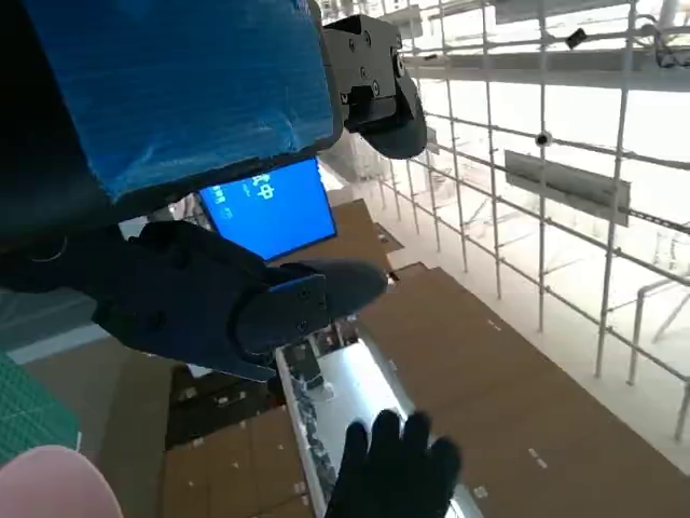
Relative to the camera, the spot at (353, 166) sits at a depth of 16.5 ft.
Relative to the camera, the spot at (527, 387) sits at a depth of 8.6 ft.
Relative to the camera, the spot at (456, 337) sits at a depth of 10.3 ft.
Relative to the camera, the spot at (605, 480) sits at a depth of 6.7 ft.
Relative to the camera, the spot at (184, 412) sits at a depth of 9.4 ft.
